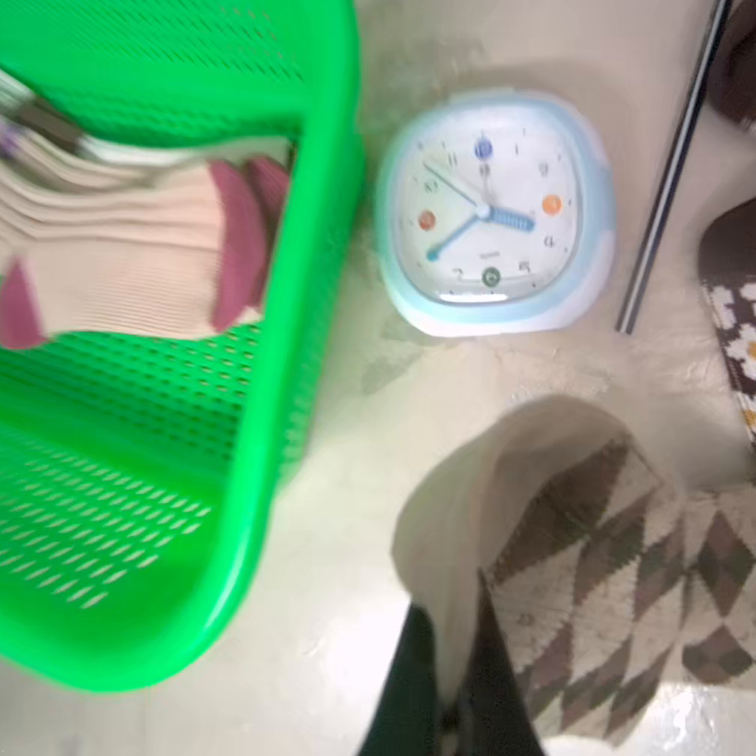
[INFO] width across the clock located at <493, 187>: 10.2 centimeters
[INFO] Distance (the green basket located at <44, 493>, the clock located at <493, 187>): 25.8 centimeters
